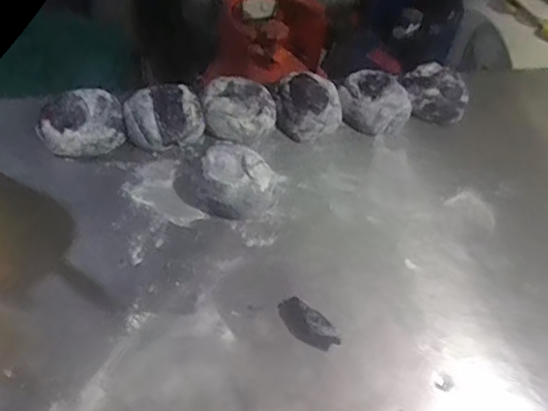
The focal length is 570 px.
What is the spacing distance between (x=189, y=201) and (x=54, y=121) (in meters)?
0.232

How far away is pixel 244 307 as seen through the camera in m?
0.704

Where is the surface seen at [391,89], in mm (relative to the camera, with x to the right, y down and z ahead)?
(195, -194, 941)

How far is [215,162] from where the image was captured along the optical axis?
2.558 ft

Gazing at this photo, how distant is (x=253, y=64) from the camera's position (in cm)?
125.2

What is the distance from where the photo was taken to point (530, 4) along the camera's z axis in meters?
1.332

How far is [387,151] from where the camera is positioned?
0.899 meters

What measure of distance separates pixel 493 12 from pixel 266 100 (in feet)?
2.542

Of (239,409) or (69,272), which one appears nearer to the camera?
(239,409)

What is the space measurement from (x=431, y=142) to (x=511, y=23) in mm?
636

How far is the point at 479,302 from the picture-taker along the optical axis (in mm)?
731

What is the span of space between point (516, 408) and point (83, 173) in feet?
2.107

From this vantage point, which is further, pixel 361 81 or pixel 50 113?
pixel 361 81

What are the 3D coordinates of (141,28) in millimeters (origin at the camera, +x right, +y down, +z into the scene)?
(-414, -552, 1761)

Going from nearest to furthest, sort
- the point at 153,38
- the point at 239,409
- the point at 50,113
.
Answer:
the point at 239,409 < the point at 50,113 < the point at 153,38

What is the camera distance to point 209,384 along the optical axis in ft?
2.075

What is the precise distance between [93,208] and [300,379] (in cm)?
36.1

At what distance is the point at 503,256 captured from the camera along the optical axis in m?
0.797

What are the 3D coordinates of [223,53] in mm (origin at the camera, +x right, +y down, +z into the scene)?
(-116, -347, 1289)

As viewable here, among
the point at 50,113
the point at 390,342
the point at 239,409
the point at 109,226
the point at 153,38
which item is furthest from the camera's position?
the point at 153,38

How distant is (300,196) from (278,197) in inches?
1.92

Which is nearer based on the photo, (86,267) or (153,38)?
(86,267)

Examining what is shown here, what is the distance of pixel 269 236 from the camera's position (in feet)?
2.529
